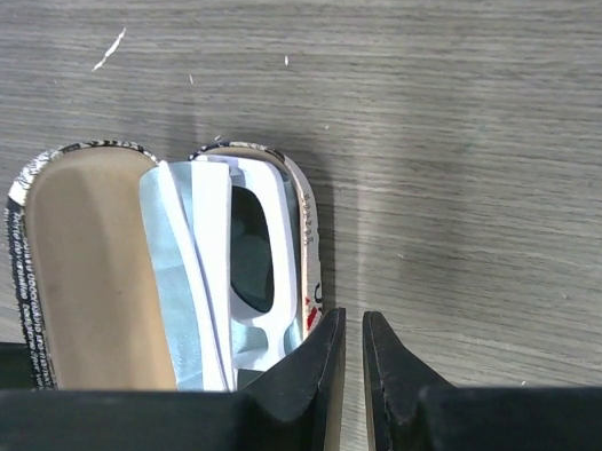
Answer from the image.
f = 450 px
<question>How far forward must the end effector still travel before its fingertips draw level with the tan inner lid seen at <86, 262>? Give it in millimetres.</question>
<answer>11 mm ahead.</answer>
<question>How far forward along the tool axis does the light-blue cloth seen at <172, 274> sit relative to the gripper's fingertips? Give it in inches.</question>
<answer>The light-blue cloth seen at <172, 274>: 0.6 in.</answer>
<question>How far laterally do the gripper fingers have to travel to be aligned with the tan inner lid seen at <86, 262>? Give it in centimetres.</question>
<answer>I'd say 8.6 cm left.</answer>
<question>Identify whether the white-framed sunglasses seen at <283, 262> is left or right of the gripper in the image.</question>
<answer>Easy: left.</answer>
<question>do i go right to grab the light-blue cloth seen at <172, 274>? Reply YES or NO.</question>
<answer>NO</answer>
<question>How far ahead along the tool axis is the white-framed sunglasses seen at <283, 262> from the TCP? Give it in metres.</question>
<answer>Looks like 0.015 m.</answer>
